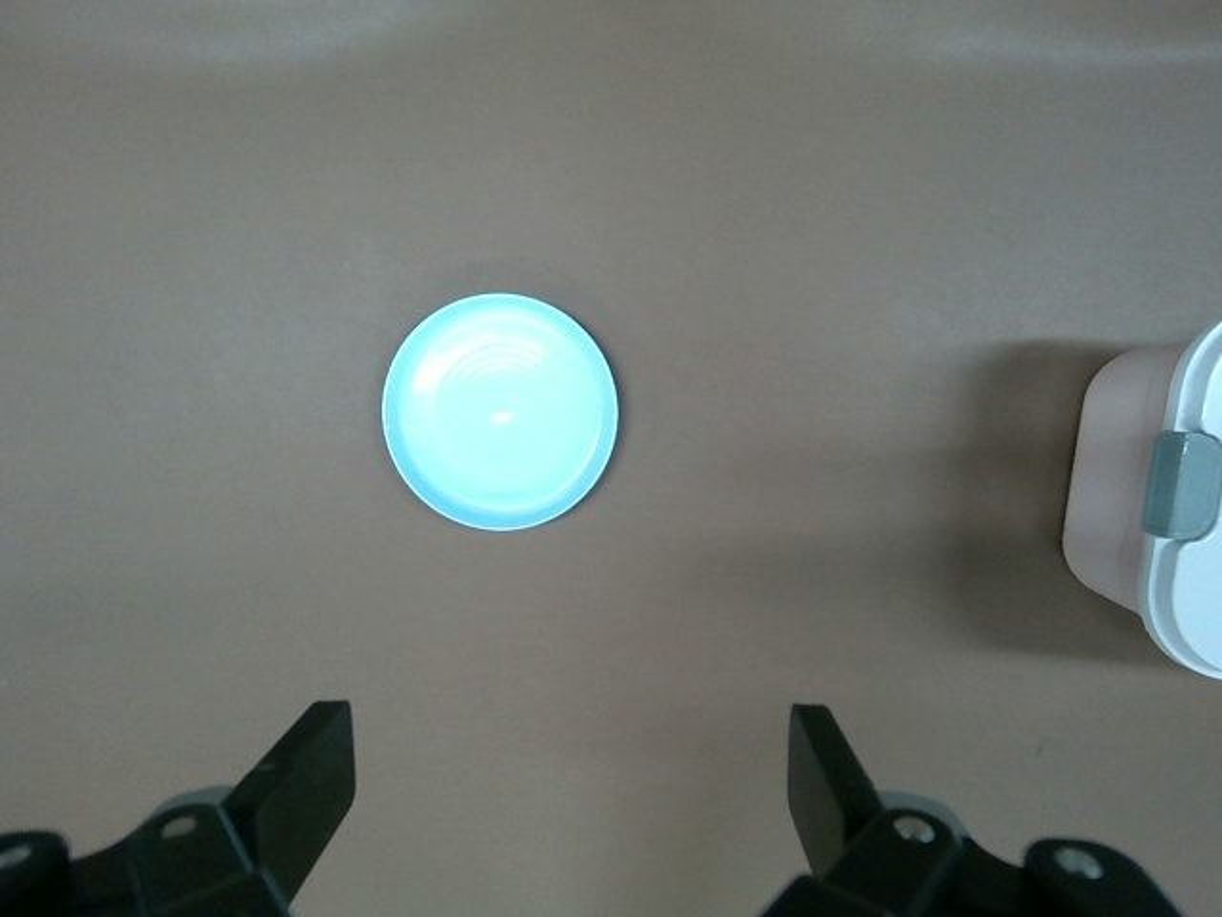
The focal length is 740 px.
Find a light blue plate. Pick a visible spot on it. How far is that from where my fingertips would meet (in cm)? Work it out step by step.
Where the fingertips would meet: at (570, 746), depth ≈ 16.4 cm
Light blue plate: at (499, 400), depth ≈ 59.1 cm
Forward = object depth - fingertip depth = 59.1 - 16.4 = 42.7 cm
Right of the fingertips ≈ -8.3 cm
Down from the fingertips ≈ -11.5 cm
Distance = √(forward² + right² + down²) = √(42.7² + (-8.3)² + (-11.5)²) = 45.0 cm
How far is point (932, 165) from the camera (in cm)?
57.5
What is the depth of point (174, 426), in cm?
60.4
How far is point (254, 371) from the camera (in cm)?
59.8
